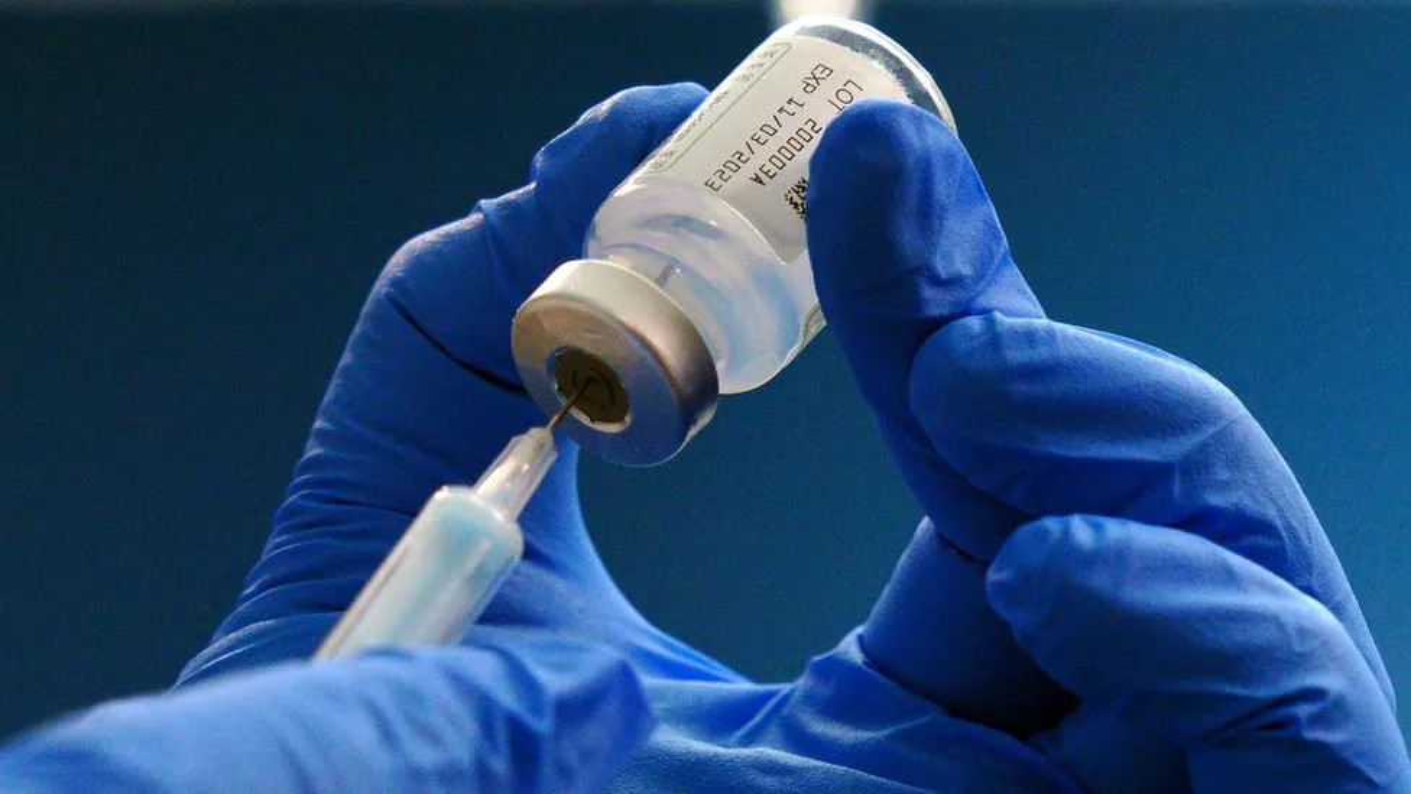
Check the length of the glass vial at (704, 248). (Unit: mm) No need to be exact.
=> 48 millimetres end to end.
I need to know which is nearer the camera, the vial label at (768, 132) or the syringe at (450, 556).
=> The syringe is nearer the lens.
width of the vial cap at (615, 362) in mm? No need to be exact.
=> About 20 millimetres across.
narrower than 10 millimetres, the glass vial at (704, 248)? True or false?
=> False.
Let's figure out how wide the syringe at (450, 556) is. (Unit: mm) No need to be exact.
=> Something like 9 millimetres.
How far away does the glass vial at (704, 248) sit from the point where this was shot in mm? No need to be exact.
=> It's roughly 236 millimetres from the lens.
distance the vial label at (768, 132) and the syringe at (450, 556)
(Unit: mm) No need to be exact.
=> Around 57 millimetres, point to point.
